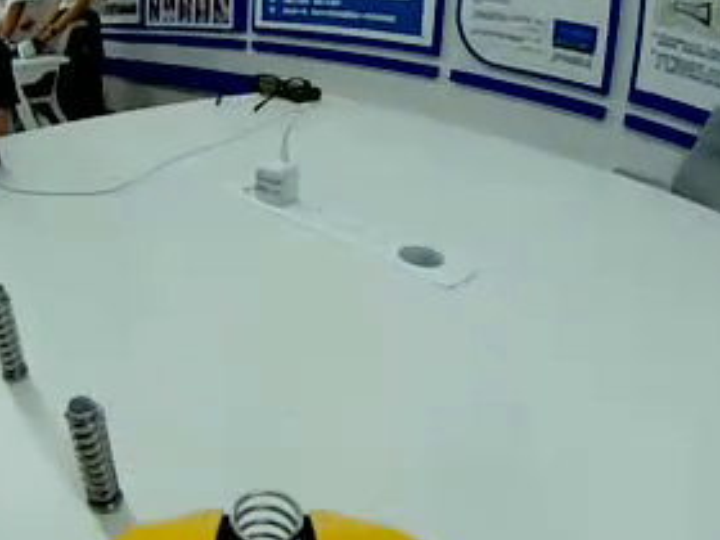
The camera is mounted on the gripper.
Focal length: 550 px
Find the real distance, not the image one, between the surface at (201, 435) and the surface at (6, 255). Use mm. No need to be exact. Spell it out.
Two hundred sixty-eight millimetres

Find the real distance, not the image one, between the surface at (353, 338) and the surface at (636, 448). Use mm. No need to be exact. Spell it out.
One hundred ninety millimetres

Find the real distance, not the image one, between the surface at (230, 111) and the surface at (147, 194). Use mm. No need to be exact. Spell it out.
Four hundred fifty-nine millimetres

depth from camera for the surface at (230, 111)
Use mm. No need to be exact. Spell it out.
Nine hundred thirty-eight millimetres

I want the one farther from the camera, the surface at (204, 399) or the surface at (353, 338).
The surface at (353, 338)

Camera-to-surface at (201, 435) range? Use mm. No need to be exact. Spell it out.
Two hundred forty-nine millimetres

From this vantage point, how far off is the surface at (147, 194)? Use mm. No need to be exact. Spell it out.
Five hundred twenty-nine millimetres

